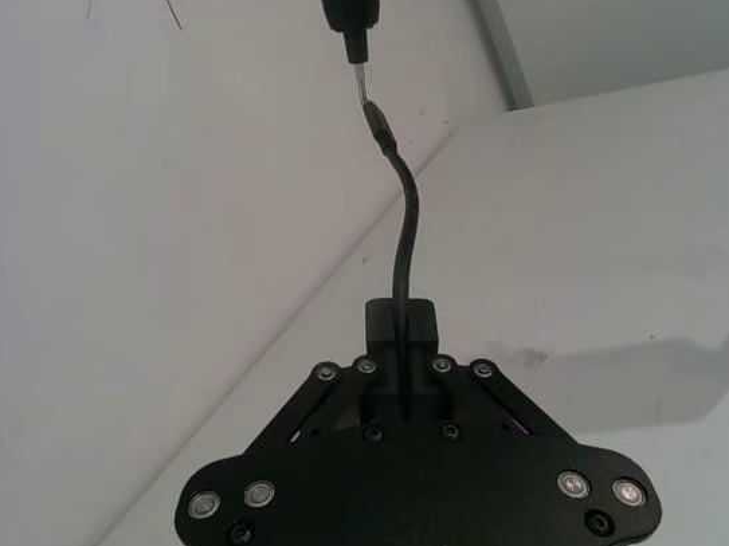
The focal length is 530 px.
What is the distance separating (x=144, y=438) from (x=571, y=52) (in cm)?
81.9

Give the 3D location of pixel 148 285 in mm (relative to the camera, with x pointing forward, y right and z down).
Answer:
(452, -183, 10)

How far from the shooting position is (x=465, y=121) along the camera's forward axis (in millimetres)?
919

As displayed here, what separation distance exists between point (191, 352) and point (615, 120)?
2.062 feet

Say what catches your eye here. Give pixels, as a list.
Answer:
- cable (408, 224)

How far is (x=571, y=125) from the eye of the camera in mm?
767

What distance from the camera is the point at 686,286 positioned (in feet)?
1.36

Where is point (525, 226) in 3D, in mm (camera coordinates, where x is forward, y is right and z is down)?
(585, 180, -53)

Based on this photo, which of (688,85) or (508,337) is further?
(688,85)

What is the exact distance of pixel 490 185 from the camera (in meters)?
0.70

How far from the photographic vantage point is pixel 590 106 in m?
0.80

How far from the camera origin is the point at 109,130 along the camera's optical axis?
1.415 feet

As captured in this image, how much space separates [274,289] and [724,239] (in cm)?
42.6

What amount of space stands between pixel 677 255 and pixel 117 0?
1.712 feet

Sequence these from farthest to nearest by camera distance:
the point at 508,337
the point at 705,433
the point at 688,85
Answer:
the point at 688,85 > the point at 508,337 > the point at 705,433

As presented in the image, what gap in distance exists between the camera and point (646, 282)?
0.44m

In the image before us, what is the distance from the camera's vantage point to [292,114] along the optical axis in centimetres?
59.2

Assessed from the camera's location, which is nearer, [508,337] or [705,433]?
[705,433]
